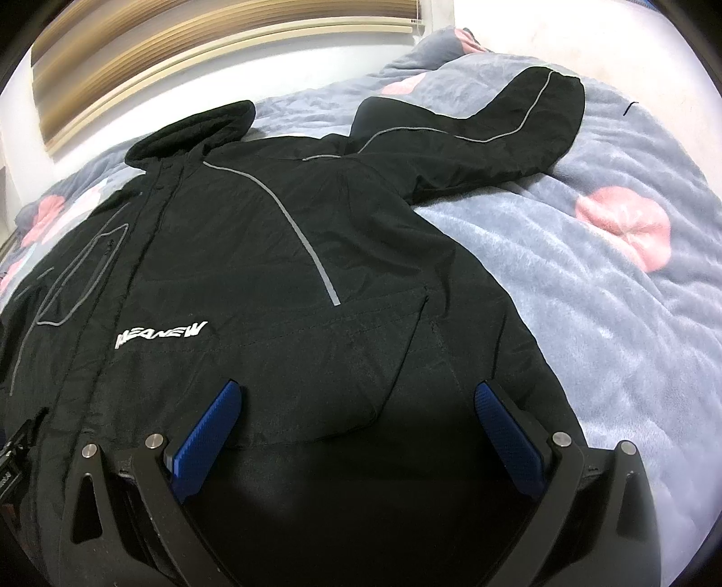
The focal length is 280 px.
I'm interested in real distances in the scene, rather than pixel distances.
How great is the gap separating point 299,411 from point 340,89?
30.59 inches

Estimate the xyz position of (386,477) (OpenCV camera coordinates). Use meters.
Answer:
(0.010, 0.067, 0.088)

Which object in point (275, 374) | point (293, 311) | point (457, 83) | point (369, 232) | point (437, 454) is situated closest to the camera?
point (437, 454)

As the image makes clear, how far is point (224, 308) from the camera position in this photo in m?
0.145

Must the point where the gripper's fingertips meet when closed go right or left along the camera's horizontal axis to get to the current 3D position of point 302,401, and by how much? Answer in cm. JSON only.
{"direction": "left", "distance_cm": 2.5}

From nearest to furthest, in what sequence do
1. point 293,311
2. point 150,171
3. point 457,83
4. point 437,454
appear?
point 437,454 < point 293,311 < point 150,171 < point 457,83

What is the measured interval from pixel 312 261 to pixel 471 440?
128 millimetres

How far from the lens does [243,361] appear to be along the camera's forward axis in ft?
0.386

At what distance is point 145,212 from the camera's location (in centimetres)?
24.0

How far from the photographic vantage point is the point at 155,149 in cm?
37.4

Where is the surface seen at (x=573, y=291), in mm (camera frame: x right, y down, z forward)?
(142, -5, 145)

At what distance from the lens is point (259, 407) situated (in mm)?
104

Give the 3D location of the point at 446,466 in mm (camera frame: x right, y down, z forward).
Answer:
(33, 64, 89)

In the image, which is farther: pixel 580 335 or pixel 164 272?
pixel 164 272

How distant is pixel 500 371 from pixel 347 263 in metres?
0.102

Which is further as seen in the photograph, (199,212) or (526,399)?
(199,212)

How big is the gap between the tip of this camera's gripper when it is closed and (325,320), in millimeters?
32

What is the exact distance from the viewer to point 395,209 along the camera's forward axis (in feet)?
0.570

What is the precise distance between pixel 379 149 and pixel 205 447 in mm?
246

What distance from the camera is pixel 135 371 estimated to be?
0.107 meters

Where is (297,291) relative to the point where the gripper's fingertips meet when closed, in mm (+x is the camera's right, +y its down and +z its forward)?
(-35, -40, 20)

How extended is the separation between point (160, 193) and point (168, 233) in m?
0.125

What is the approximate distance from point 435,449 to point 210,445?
0.270 feet

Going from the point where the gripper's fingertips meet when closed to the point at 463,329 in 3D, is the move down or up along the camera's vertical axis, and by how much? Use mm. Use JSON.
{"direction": "up", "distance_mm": 22}

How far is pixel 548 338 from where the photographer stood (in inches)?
5.09

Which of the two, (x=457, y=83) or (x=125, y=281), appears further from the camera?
(x=457, y=83)

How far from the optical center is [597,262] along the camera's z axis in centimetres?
16.5
